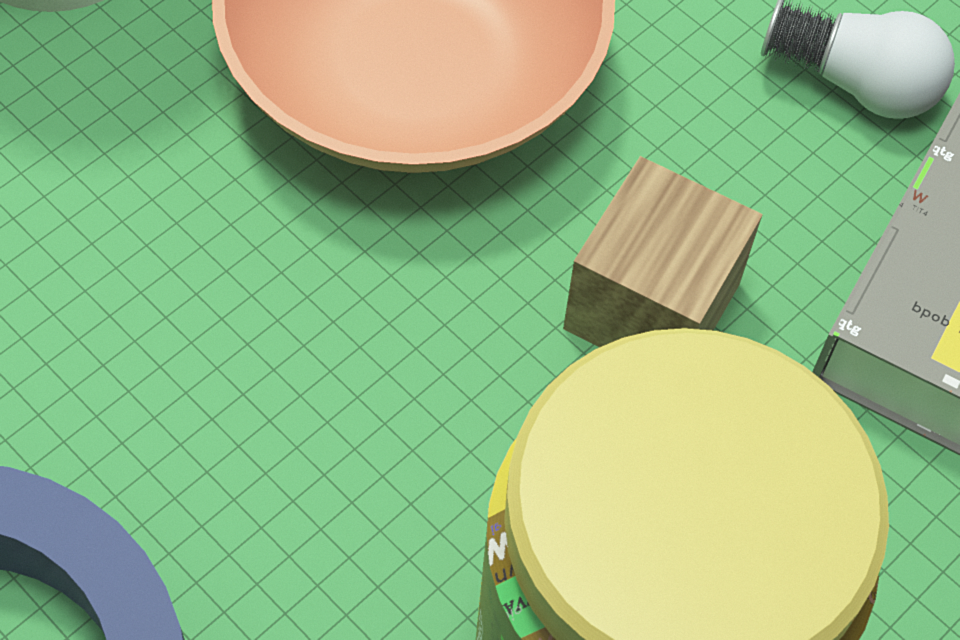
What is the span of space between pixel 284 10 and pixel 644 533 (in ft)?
0.707

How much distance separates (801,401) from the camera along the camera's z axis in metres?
0.305

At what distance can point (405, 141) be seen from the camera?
0.442 metres

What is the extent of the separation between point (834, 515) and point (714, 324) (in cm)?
12.9

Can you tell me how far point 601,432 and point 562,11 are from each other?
182 mm

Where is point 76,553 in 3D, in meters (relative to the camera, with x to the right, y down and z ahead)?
(-0.085, 0.049, 0.364)

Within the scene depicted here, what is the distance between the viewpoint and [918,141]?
0.453 m

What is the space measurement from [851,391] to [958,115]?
0.075 m

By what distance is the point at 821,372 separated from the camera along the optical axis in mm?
415

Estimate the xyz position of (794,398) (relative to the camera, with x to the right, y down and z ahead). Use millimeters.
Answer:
(55, 14, 305)

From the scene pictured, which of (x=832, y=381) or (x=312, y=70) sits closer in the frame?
(x=832, y=381)

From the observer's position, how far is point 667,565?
289mm

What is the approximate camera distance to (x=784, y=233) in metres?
0.438

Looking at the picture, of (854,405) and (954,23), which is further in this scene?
(954,23)

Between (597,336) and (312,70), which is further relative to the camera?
(312,70)

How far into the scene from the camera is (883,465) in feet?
1.337

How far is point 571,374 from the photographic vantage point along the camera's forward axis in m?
0.306
